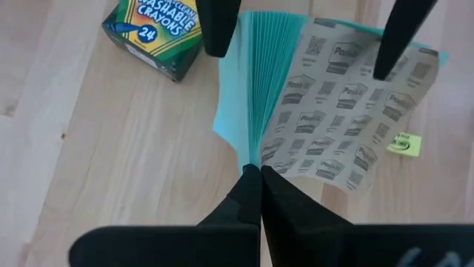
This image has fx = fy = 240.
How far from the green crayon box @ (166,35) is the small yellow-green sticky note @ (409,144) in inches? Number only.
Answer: 9.4
